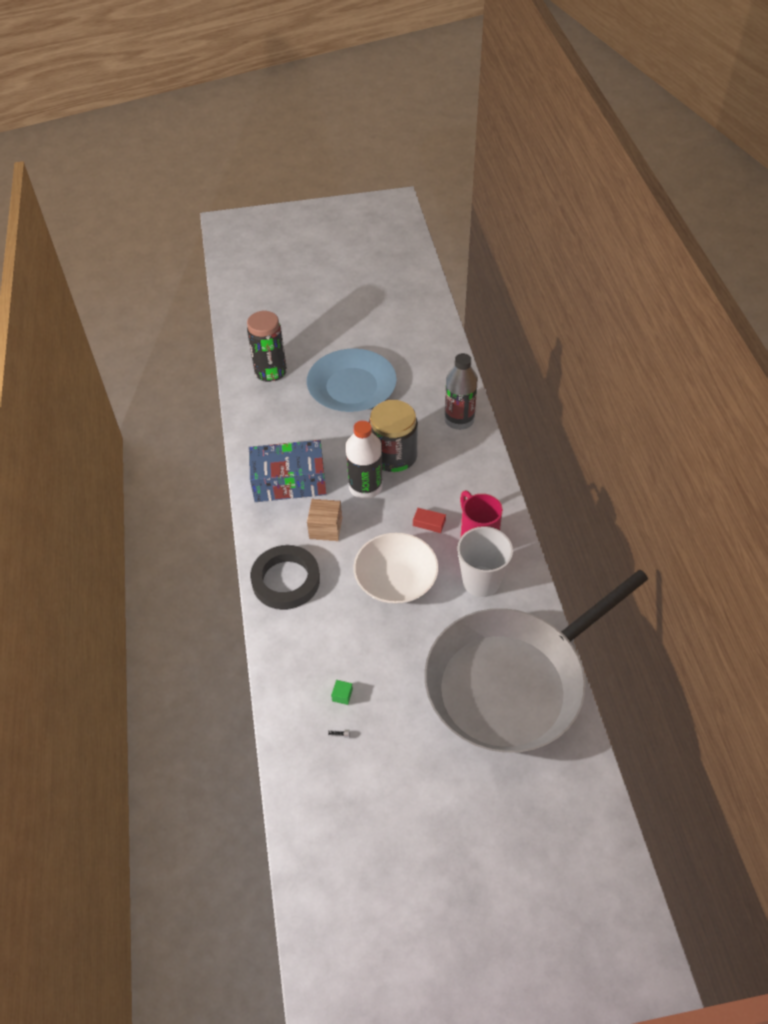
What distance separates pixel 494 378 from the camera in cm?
238.5

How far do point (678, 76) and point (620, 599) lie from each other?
3.129 m

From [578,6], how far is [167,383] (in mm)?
2796

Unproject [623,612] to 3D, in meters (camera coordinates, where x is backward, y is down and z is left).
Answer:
(-1.685, 0.182, -0.433)

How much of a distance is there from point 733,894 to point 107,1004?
1091 millimetres

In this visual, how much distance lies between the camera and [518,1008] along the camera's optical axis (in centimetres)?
116.3

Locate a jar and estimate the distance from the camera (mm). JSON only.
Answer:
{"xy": [266, 346], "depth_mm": 1768}

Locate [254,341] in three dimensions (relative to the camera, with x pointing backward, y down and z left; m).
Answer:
(-1.764, -0.323, 0.245)

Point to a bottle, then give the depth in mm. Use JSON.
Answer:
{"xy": [364, 461], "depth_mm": 1584}

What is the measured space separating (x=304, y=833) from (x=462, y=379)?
81.9cm

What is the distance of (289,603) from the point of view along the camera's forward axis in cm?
151.2

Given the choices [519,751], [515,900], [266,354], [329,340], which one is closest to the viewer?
[515,900]

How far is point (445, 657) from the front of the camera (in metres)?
1.450

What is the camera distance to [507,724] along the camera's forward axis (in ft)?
4.563

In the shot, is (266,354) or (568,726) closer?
(568,726)

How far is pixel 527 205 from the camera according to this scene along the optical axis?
1.875 metres

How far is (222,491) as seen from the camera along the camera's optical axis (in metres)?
2.615

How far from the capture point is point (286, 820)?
4.308ft

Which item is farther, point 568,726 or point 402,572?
point 402,572
